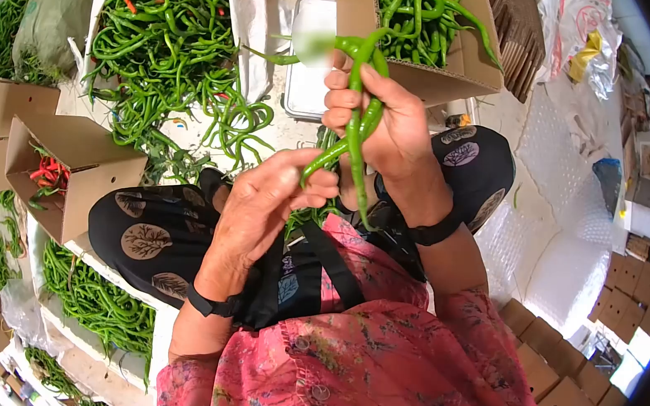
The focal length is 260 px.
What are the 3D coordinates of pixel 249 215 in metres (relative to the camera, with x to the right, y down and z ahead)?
(-0.069, 0.012, 0.226)

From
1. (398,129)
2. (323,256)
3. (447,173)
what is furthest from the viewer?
(323,256)

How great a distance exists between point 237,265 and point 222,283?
1.17 inches

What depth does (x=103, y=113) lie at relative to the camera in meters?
0.550

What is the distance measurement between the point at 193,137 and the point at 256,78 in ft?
0.784

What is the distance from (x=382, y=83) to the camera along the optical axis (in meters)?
0.189

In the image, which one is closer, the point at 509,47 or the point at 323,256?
the point at 323,256

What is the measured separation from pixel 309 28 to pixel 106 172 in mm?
606

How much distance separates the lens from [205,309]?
25.6cm

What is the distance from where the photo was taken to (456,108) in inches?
27.14

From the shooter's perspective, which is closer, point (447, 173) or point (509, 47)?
point (447, 173)

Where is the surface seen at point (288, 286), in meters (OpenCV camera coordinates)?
(-0.051, 0.123, 0.358)

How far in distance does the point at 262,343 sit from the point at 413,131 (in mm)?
272

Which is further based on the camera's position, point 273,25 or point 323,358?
point 273,25

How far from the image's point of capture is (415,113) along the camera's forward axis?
205 mm

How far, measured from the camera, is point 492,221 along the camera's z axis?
2.114 feet

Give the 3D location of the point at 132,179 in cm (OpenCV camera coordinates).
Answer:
(-54.0, -6.4, 57.0)

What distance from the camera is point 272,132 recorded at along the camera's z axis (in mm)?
659

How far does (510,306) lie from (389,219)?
1.141 metres

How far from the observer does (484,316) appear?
240 millimetres

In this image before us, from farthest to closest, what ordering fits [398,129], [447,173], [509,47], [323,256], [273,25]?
1. [273,25]
2. [509,47]
3. [323,256]
4. [447,173]
5. [398,129]

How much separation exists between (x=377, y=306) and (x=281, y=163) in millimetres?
195

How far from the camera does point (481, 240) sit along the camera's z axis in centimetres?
68.8
